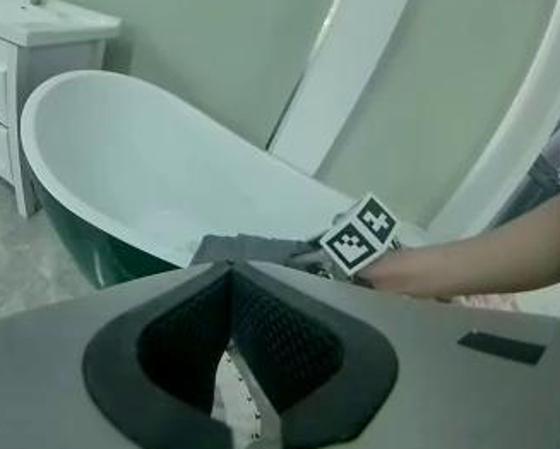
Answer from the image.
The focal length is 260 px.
Could you tell me how far apart the point at (x=451, y=64) and the point at (x=149, y=218) really are in centimetres? Answer: About 152.3 cm apart.
I'd like to know which is nearer the camera: the point at (x=408, y=223) or the point at (x=98, y=117). Answer: The point at (x=98, y=117) is in front.
How far does the camera sit from the point at (x=154, y=57) in centimetres? Answer: Somewhere near 94.3 cm.
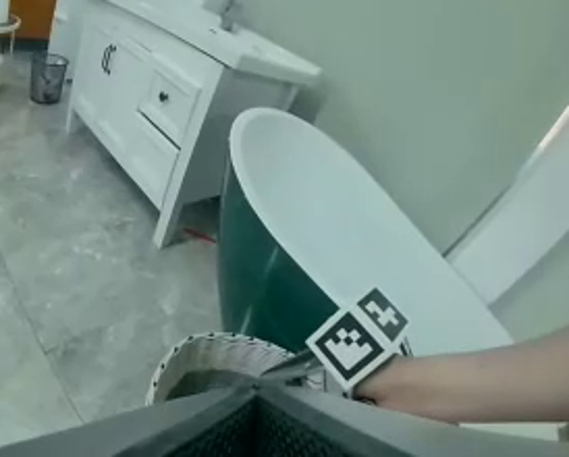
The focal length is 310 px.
Could you tell me how far apart the point at (x=250, y=102) and the point at (x=150, y=79) really are in centimetres? Answer: About 37.9 cm apart.
I'd like to know which is nearer the camera: the point at (x=250, y=102) or the point at (x=322, y=40). Answer: The point at (x=250, y=102) is in front.
How far does the camera sit from the point at (x=530, y=225) in centimetres? Answer: Somewhere near 92.7 cm.
